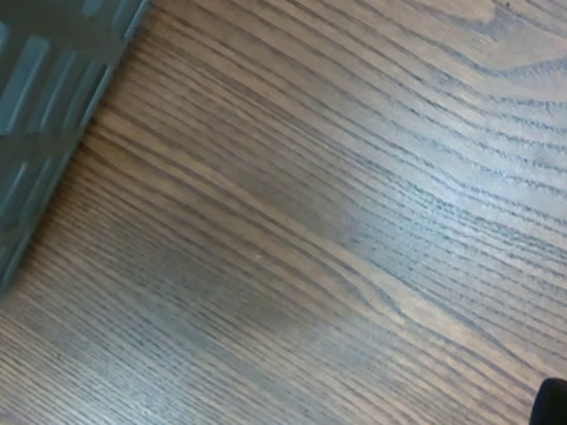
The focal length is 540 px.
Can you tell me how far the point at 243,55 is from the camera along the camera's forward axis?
0.789 feet

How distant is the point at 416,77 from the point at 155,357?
0.582ft

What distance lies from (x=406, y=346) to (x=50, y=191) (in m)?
0.177

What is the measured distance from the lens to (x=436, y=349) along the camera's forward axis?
255 mm

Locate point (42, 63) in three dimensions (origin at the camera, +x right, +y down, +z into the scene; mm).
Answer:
(-66, -41, 143)

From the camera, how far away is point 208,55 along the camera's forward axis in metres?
0.241

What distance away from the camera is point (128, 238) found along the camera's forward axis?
0.823ft

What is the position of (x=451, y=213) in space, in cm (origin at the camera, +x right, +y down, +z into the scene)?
(7.4, 0.0, 24.8)

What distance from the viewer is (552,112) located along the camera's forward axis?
242mm

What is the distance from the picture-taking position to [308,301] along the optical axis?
253mm

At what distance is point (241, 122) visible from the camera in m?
0.244

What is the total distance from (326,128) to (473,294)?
0.329 ft

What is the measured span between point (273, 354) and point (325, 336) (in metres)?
0.026

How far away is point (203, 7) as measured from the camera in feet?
0.781

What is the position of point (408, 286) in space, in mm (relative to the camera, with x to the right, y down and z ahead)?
(56, 34, 252)

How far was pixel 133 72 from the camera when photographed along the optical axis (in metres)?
0.242

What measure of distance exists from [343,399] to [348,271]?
6.2 cm

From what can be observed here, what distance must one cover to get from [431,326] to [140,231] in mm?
142

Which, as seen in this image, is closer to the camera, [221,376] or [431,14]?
[431,14]
